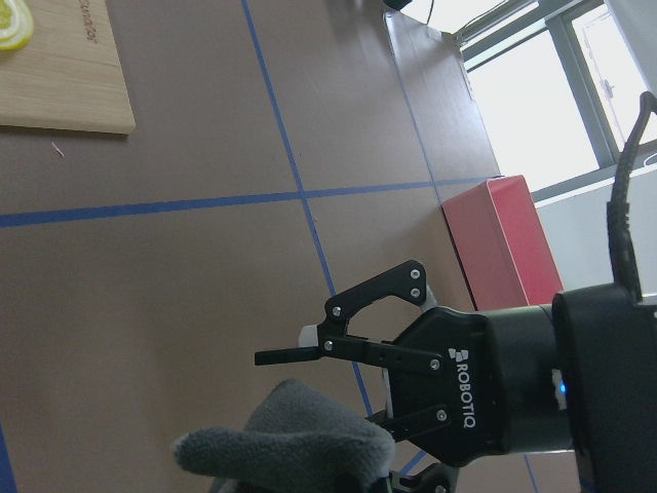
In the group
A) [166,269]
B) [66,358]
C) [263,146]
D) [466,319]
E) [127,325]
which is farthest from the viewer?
[263,146]

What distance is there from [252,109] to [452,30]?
88.6 cm

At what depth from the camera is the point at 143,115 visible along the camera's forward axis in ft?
1.61

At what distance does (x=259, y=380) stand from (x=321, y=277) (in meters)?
0.17

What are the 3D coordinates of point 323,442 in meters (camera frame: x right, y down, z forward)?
(-0.002, 0.062, 0.154)

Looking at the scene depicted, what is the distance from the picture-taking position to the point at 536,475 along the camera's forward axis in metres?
0.93

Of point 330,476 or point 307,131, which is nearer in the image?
point 330,476

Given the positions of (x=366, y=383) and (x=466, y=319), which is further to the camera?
(x=366, y=383)

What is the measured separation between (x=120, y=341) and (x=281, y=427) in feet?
0.92

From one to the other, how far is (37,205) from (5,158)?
0.04 metres

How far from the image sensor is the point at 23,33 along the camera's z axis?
0.39 m

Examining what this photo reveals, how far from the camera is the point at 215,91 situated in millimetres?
576

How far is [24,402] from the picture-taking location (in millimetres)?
348

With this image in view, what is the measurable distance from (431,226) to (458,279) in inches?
4.60

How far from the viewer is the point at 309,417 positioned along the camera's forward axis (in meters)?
0.19

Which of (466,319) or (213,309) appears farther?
(213,309)

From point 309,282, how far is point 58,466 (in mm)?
332

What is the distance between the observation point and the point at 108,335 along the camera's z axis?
1.332 ft

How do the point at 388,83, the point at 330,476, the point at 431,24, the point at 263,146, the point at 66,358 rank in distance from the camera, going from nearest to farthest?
the point at 330,476
the point at 66,358
the point at 263,146
the point at 388,83
the point at 431,24

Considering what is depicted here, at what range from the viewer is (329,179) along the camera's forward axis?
0.70m

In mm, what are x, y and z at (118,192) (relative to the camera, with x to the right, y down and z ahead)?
(-198, -53, 449)

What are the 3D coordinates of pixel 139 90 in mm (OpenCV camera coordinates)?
(-197, -164, 495)

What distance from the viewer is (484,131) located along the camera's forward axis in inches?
49.47
